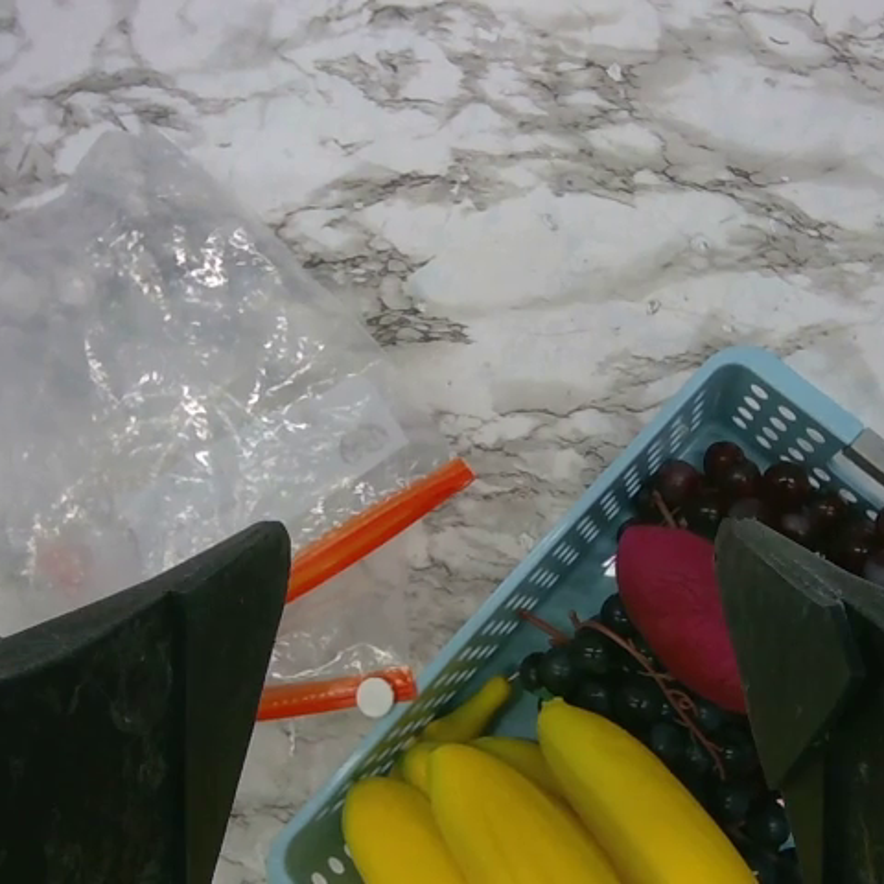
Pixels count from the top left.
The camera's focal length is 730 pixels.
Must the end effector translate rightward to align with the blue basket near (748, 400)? Yes.
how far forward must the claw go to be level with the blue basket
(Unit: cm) 13.9 cm.
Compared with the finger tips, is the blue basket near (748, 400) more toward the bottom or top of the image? Top.
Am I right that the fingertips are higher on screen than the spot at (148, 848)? Yes.
